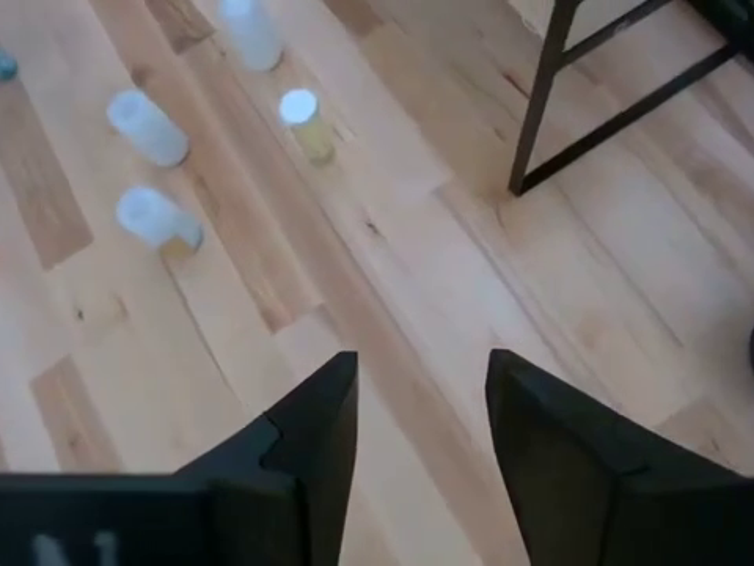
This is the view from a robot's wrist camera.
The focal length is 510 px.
Q1. Is the white labelled bottle at <153, 217> positioned less than 70 centimeters from the arm's fingertips?
A1. yes

